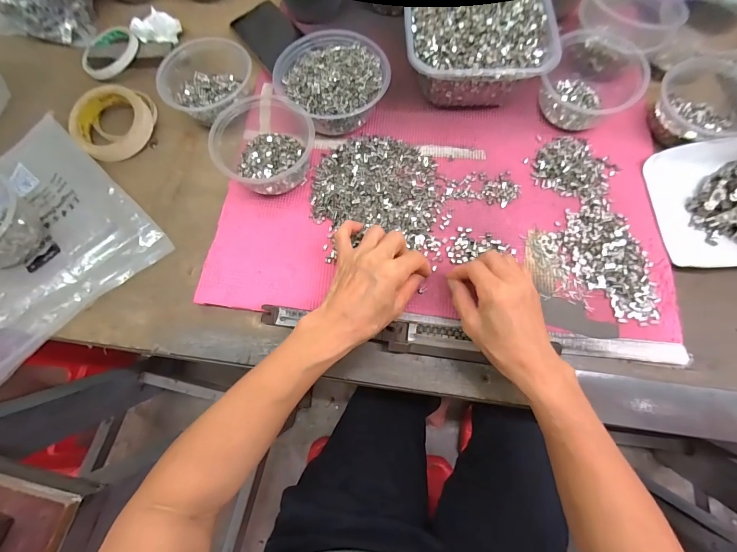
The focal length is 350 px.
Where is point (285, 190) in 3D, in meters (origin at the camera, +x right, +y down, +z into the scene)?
(-0.099, -0.102, 0.422)

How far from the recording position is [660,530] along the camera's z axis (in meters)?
0.275

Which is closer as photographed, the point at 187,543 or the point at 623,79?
the point at 187,543

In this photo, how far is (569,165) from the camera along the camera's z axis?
0.425m

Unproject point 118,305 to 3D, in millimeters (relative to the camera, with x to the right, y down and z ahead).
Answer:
(-285, 34, 403)

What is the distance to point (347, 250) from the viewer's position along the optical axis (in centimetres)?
35.3

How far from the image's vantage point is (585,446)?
284 mm

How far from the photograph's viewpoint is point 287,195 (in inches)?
17.18

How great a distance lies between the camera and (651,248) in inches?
15.89

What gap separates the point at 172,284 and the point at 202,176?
0.483 ft

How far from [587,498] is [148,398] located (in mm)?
1050

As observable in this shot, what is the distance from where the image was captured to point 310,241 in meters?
0.417

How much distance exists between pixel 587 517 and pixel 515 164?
370mm

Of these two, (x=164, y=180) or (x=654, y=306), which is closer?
(x=654, y=306)

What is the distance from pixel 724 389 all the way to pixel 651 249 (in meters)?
0.158

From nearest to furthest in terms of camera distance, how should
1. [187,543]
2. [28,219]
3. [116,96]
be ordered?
[187,543], [28,219], [116,96]

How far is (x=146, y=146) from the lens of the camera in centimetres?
47.2

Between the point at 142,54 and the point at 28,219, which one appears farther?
the point at 142,54

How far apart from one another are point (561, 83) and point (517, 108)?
68mm

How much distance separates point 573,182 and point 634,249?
0.102 m

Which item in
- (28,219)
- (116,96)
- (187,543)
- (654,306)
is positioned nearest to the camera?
(187,543)

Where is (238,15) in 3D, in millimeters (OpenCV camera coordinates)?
(-204, -409, 554)

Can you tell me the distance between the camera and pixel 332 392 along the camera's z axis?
3.404 feet
